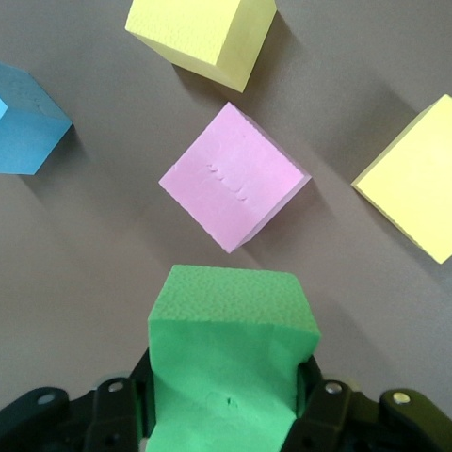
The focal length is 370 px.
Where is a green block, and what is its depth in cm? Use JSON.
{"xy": [232, 358], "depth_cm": 12.7}
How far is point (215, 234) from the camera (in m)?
0.21
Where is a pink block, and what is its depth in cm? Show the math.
Location: (234, 177)
Edges: (195, 220), (270, 139)
Apparent size = √((270 − 195)² + (220 − 139)²) = 110 px
Actual size ≈ 6.3 cm
Distance = focal length × actual size ÷ apparent size = 370 × 6.3 ÷ 110 = 21.2 cm
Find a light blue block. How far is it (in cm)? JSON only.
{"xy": [1, 113], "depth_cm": 23.6}
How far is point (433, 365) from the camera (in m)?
0.25
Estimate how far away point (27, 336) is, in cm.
32.8
